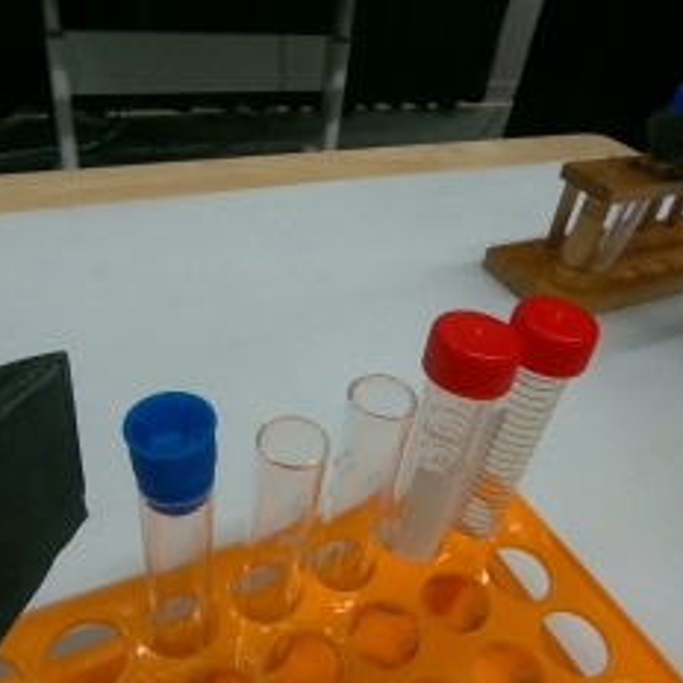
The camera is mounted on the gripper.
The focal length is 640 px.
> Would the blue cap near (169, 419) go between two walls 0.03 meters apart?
Yes.
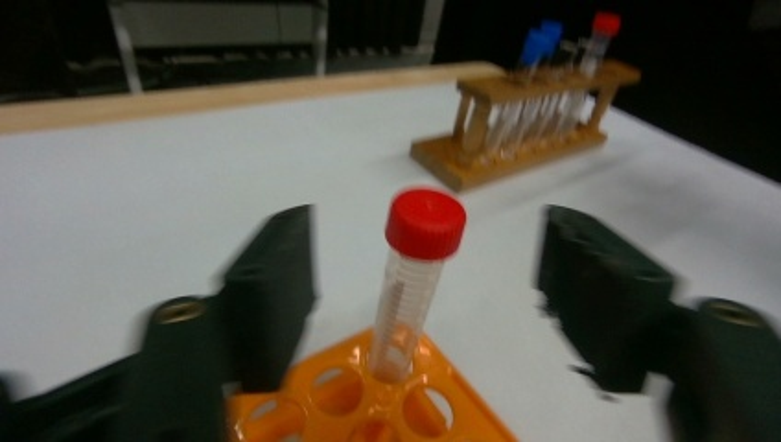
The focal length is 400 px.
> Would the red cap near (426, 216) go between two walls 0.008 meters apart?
No.
